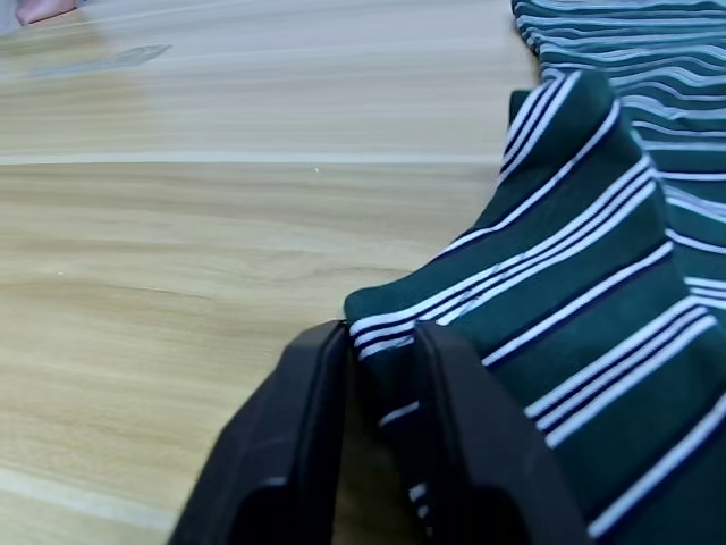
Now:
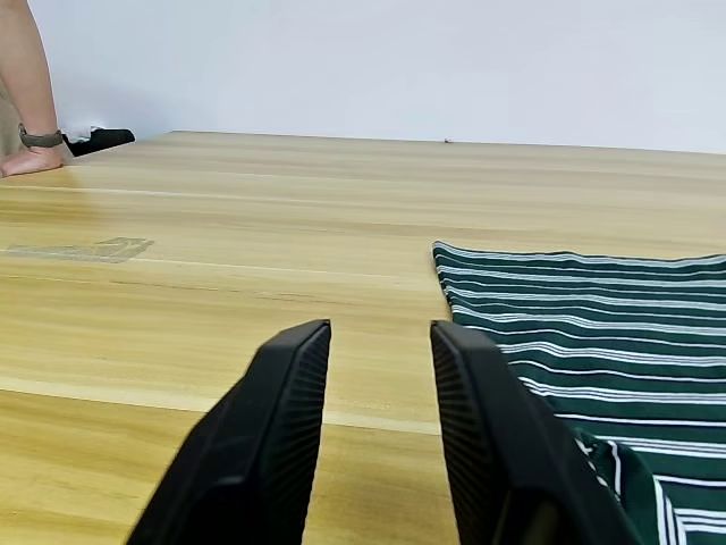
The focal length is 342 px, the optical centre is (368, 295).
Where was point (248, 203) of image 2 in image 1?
[272, 1]
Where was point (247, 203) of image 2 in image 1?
[270, 1]
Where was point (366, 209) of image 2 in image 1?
out of view
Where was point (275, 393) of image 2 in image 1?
on the gripper
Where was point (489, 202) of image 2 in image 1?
out of view
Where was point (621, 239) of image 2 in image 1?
out of view
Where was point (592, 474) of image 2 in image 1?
on the gripper
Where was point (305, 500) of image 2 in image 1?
on the gripper
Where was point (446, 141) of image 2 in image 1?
out of view
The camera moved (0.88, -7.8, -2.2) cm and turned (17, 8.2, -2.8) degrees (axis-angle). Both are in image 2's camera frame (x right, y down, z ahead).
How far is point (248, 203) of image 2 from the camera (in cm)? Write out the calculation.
Match in image 1: (272, 1)
Lens distortion: small
With the camera's turn undone = (272, 1) rotated by (-17, -8.2, 2.8) degrees = (250, 132)
Disparity in y = 132 - 203 = -71 px
Pixels from centre = 132 - 295 = -163 px
Depth = (focal length · move down - pixels from centre · move ahead) / disparity = (342 · (-7.8) - (-163) · (-2.2)) / (-71) = (-2667.6 - 358.6) / (-71) = -3026.2 / (-71) = 42.6 cm
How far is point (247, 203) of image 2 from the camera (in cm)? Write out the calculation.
Match in image 1: (270, 1)
Lens distortion: small
With the camera's turn undone = (270, 1) rotated by (-17, -8.2, 2.8) degrees = (248, 132)
Disparity in y = 132 - 203 = -71 px
Pixels from centre = 132 - 295 = -163 px
Depth = (focal length · move down - pixels from centre · move ahead) / disparity = (342 · (-7.8) - (-163) · (-2.2)) / (-71) = (-2667.6 - 358.6) / (-71) = -3026.2 / (-71) = 42.6 cm
